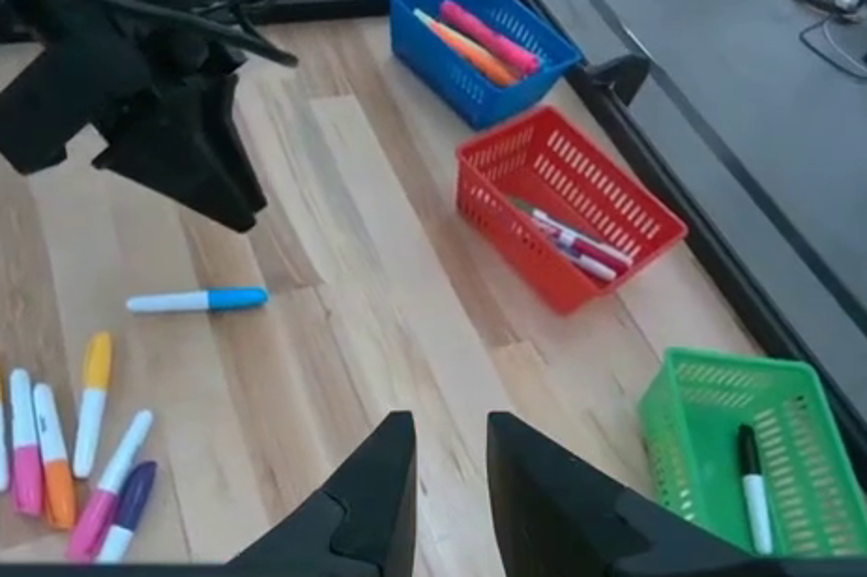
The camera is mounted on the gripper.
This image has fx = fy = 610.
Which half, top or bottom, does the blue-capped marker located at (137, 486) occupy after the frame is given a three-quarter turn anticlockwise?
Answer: top
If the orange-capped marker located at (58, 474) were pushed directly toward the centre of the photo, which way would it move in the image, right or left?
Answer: right
